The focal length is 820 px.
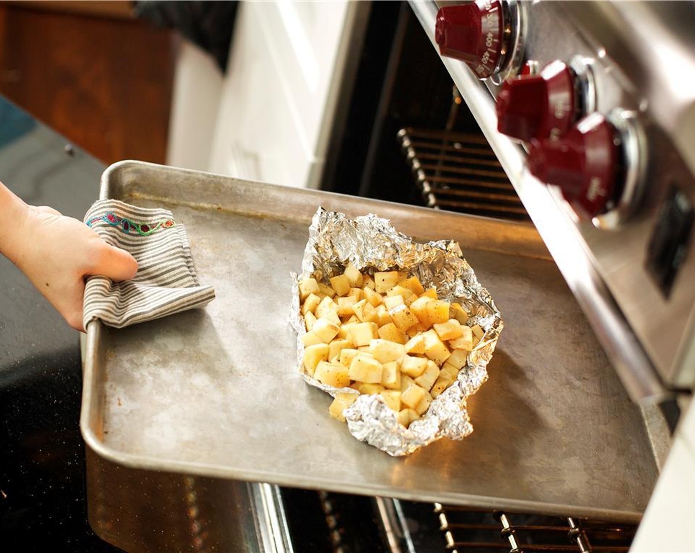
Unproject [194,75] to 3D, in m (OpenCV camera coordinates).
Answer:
(-0.42, -0.55, 2.26)

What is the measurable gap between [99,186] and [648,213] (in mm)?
888

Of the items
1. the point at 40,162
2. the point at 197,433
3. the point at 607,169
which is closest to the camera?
the point at 607,169

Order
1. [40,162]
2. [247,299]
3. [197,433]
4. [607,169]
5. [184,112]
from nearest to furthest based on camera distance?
[607,169], [197,433], [247,299], [40,162], [184,112]

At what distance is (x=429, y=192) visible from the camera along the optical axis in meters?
1.25

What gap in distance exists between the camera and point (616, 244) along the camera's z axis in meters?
0.61

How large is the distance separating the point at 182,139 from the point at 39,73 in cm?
88

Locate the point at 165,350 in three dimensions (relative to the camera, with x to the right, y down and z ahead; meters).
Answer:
(-0.19, 0.08, 0.87)

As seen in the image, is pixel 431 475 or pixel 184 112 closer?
pixel 431 475

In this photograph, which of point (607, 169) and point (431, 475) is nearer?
point (607, 169)

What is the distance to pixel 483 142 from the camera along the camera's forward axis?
53.6 inches

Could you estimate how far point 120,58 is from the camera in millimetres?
3076

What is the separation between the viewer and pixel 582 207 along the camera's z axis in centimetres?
60

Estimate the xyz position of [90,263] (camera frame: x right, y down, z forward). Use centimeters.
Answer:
(-28, -1, 88)

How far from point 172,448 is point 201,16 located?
5.24 ft

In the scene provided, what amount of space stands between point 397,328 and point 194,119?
1585mm

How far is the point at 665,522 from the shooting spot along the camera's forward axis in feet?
1.93

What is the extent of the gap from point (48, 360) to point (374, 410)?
0.44 metres

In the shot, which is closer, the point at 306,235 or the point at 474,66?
the point at 474,66

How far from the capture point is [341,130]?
1.48m

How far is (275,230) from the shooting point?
3.48ft

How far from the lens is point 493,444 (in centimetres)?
86

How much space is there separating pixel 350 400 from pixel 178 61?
6.56 feet
